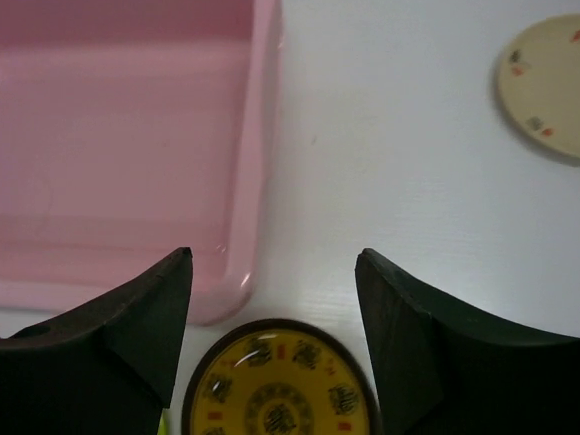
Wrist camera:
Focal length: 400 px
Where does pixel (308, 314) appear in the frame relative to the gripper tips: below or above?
Below.

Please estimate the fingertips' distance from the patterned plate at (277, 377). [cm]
20.6 cm.

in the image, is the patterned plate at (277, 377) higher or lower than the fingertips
Lower.

